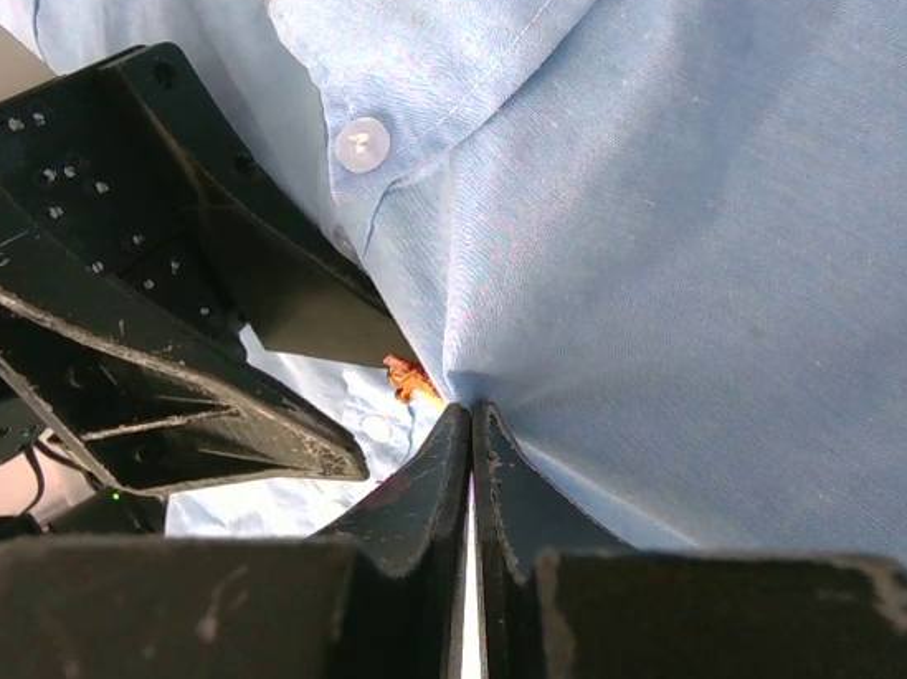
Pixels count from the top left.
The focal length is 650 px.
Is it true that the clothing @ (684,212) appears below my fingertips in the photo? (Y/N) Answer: N
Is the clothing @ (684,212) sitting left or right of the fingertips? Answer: right
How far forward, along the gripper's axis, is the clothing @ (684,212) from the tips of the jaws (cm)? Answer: 1.3 cm
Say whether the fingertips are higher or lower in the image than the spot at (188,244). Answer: lower
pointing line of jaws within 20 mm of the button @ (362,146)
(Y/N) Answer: N
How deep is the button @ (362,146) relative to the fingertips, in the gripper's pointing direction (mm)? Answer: 42 mm
